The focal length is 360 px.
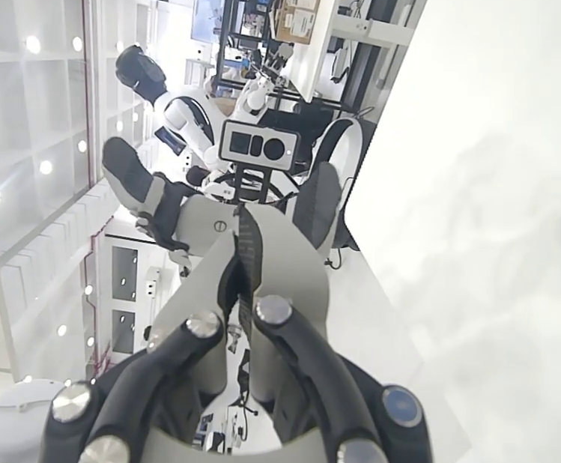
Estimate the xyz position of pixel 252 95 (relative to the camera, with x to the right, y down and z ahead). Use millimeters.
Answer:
(-114, -572, 1420)

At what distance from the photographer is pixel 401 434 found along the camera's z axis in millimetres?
70

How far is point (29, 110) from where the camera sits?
13.031 ft

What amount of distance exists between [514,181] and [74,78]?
5881 mm

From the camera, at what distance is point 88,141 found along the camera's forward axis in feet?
16.883

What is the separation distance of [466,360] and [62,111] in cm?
566.6

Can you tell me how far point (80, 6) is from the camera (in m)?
4.470

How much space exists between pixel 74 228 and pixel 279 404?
547.0 cm

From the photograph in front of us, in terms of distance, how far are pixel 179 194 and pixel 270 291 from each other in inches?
5.64

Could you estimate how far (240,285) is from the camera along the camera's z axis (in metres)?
0.113

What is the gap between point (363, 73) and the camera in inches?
89.06

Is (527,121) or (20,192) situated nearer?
(527,121)

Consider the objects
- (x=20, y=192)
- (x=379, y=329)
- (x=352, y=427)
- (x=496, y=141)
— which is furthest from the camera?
(x=20, y=192)

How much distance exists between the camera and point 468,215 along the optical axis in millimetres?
316

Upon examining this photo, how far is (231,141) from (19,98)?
4.967 metres

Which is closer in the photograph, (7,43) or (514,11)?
(514,11)

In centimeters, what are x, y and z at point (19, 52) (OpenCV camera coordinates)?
(-310.9, -214.5, 371.8)

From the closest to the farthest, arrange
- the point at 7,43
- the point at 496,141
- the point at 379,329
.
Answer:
the point at 496,141 → the point at 379,329 → the point at 7,43

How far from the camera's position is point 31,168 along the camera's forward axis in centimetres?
414.1

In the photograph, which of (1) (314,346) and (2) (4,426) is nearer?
(1) (314,346)

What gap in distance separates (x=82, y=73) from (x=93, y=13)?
0.833m

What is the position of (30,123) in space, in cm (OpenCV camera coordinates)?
(-320.3, -140.5, 402.4)

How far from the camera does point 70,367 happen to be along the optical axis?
5148mm
